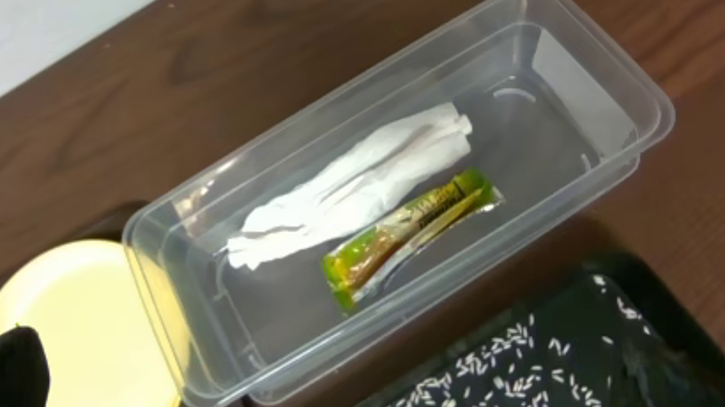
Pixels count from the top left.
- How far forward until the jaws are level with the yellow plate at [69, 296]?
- roughly 0.310m
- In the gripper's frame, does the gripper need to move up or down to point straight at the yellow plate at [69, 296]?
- down
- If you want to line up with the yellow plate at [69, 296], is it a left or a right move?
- left
